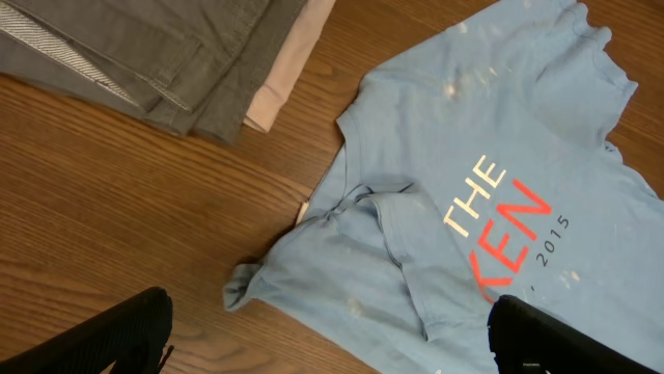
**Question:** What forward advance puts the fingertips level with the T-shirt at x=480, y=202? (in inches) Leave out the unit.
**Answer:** 9.7

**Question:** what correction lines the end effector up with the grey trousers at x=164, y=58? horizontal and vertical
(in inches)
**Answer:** left 4.9 / up 1.9

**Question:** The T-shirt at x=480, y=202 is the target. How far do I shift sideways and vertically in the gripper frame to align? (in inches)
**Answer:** right 6.2 / down 3.9

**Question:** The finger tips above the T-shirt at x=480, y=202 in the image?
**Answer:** no

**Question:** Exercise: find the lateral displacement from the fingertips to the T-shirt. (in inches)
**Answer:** right 6.2

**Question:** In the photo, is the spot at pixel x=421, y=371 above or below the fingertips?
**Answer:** below

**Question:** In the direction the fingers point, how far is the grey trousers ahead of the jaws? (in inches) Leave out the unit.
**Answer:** 7.6

